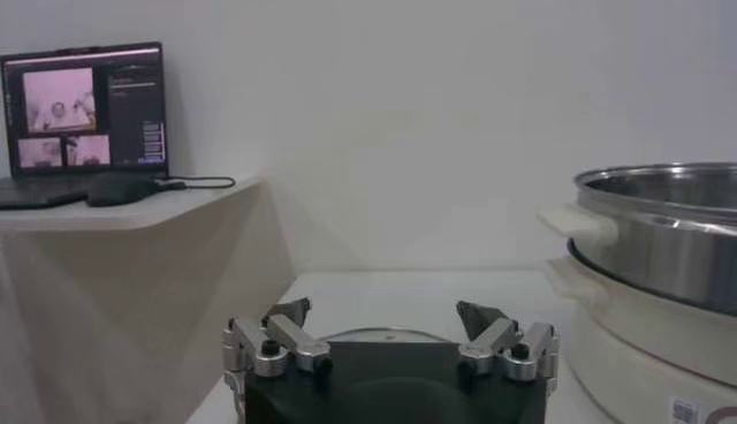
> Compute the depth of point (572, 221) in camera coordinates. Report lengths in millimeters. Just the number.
341
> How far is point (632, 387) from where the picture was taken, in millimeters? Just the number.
331
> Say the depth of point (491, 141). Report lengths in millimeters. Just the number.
693
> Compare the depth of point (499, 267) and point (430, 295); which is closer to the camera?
point (430, 295)
